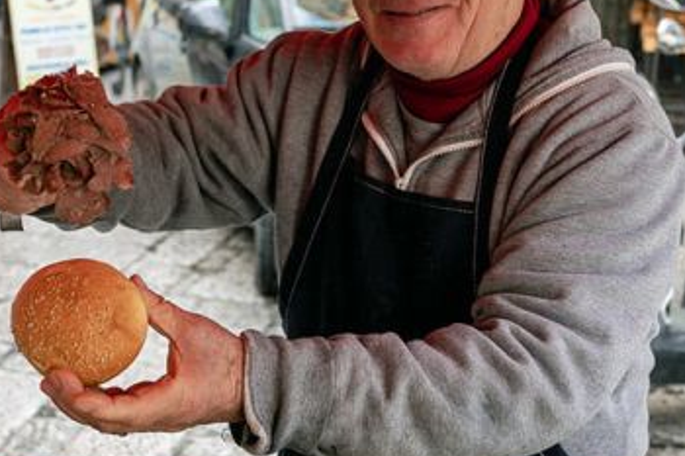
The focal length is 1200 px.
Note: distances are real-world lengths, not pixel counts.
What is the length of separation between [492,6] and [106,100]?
2.06 feet

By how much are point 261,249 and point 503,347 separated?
4.63 metres

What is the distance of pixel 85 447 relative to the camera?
14.9 ft

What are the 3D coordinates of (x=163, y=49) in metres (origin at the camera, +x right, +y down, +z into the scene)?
(-1.25, -1.24, 8.30)

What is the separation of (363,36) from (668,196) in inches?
27.1

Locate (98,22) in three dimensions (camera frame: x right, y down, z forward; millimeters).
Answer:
(-2619, -2213, 12759)

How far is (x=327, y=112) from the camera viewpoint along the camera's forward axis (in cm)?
211

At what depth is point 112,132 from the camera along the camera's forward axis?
1.90 meters

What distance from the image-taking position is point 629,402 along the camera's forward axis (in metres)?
1.94

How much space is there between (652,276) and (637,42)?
11.2 meters

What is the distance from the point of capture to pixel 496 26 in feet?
6.26

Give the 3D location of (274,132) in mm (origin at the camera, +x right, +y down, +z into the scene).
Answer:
(-123, -174, 2185)

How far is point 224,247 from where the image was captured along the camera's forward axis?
23.2 ft

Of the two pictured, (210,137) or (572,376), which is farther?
(210,137)

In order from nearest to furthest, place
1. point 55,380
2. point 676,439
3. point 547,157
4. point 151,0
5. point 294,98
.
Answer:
point 55,380
point 547,157
point 294,98
point 676,439
point 151,0

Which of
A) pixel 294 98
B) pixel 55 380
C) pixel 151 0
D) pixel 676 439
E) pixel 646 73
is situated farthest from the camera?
pixel 646 73

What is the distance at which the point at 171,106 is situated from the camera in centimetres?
221

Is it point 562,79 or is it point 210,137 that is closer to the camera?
point 562,79

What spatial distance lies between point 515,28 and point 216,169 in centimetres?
61

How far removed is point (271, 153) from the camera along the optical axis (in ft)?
7.20

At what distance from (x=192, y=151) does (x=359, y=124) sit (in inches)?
13.0

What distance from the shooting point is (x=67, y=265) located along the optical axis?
5.56ft

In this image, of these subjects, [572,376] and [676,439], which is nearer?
[572,376]
